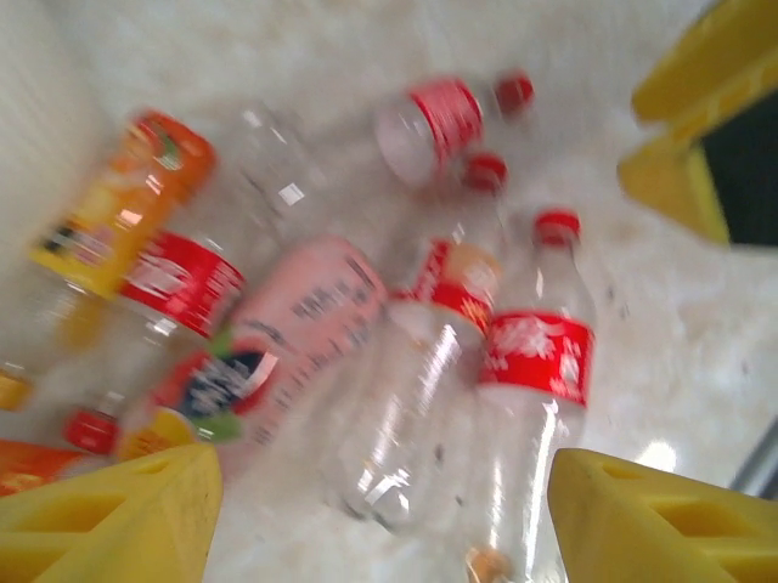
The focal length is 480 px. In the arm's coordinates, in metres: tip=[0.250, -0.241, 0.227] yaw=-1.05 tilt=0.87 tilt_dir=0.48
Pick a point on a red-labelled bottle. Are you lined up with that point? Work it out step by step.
Red-labelled bottle: pixel (535, 357)
Going straight down, the gripper lands at: (366, 492)
Offset right in the image ≈ 0.089 m
Offset up in the image ≈ 0.067 m
Image right, in the arm's axes = (cos(yaw), sin(yaw)) = (cos(-1.05), sin(-1.05)) = (0.498, -0.867)
Image up, in the arm's axes = (-sin(yaw), cos(yaw)) = (0.867, 0.498)
Move = offset right * image right + offset up * image up = 0.089 * (0.498, -0.867) + 0.067 * (0.867, 0.498) = (0.102, -0.044) m
Goal = tip + move = (0.250, -0.241) + (0.102, -0.044) = (0.352, -0.285) m
Distance to move = sqrt(0.102^2 + (-0.044)^2) = 0.111 m
Lined up (within 0.02 m)? 0.111 >= 0.02, so no
